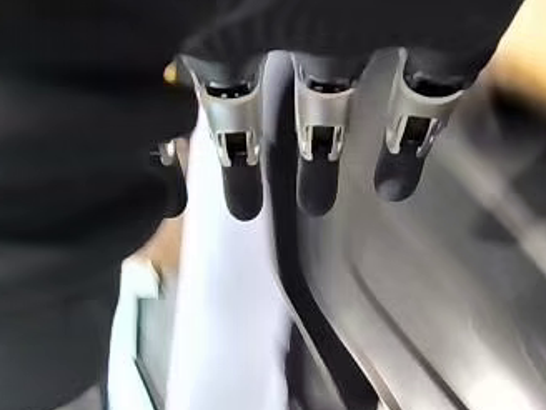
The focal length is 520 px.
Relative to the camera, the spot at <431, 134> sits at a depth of 0.14 meters.
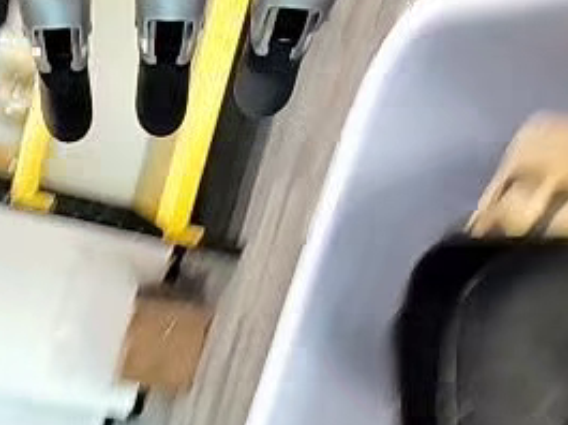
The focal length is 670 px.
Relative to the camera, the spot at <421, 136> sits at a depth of 0.27 meters.
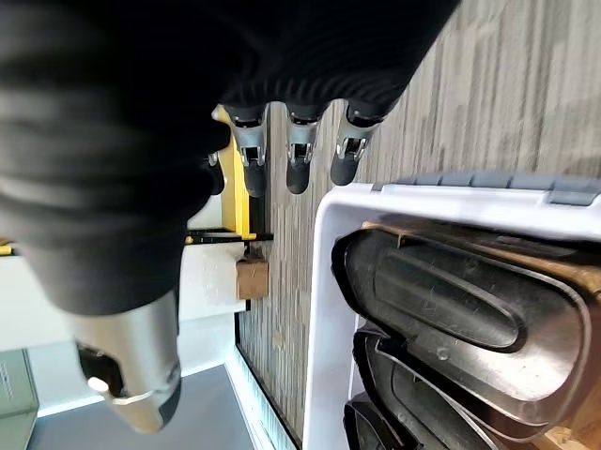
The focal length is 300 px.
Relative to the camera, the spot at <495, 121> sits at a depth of 0.54 meters.
